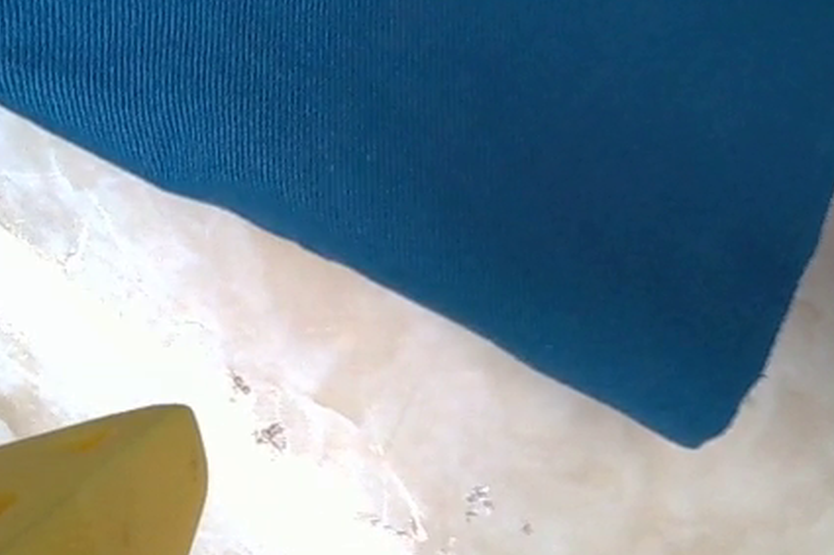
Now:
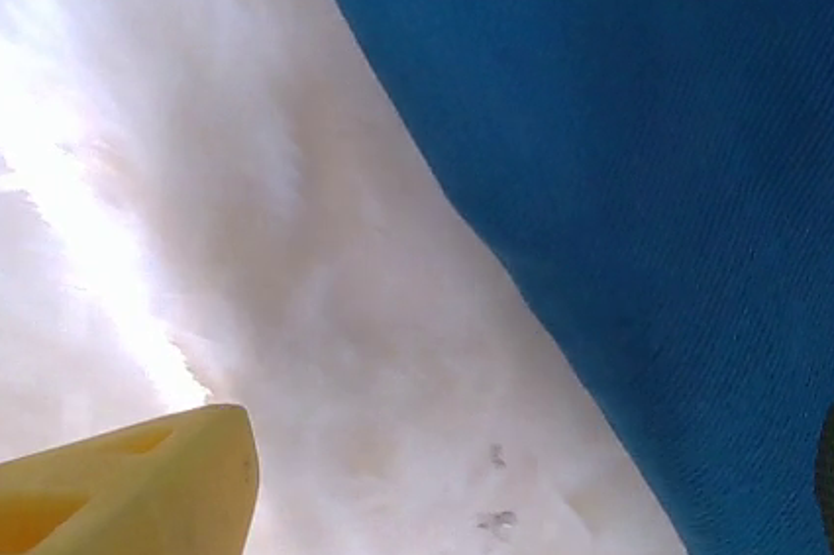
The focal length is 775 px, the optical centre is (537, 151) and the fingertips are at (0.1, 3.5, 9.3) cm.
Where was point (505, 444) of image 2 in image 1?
[242, 372]
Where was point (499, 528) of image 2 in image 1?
[274, 439]
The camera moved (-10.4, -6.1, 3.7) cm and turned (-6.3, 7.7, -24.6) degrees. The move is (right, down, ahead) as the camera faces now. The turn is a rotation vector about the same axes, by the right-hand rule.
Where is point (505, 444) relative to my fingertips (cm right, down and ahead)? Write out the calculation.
Same point in image 1: (242, 372)
Lens distortion: small
With the camera's turn undone = (242, 372) rotated by (6.3, -7.7, 24.6) degrees = (72, 125)
Shift in x = 72 - 505 = -433 px
Pixels from centre = 72 - 537 = -465 px
Depth = (focal length × move right - pixels from centre × move ahead) / shift = (775 × (-10.4) - (-465) × 3.7) / (-433) = (-8060 - (-1720.5)) / (-433) = -6339.5 / (-433) = 14.6 cm
Right of the camera = (x - centre x) × depth / focal length = (505 - 537) × 14.6 / 775 = -0.6 cm
Down from the camera = (y - centre y) × depth / focal length = (444 - 151) × 14.6 / 775 = 5.5 cm
Offset = (right, down, depth) - fingertips = (-0.6, 5.5, 14.6) - (0.1, 3.5, 9.3) = (-0.7, 2.0, 5.3) cm
Between the fingers? no
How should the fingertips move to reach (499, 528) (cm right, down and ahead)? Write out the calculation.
Same point in image 1: (274, 439)
Lens distortion: small
With the camera's turn undone = (274, 439) rotated by (6.3, -7.7, 24.6) degrees = (79, 202)
Shift in x = 79 - 499 = -420 px
Pixels from centre = 79 - 537 = -458 px
Depth = (focal length × move right - pixels from centre × move ahead) / shift = (775 × (-10.4) - (-458) × 3.7) / (-420) = (-8060 - (-1694.6)) / (-420) = -6365.4 / (-420) = 15.2 cm
Right of the camera = (x - centre x) × depth / focal length = (499 - 537) × 15.2 / 775 = -0.7 cm
Down from the camera = (y - centre y) × depth / focal length = (528 - 151) × 15.2 / 775 = 7.4 cm
Offset = (right, down, depth) - fingertips = (-0.7, 7.4, 15.2) - (0.1, 3.5, 9.3) = (-0.8, 3.9, 5.9) cm
Between the fingers? no
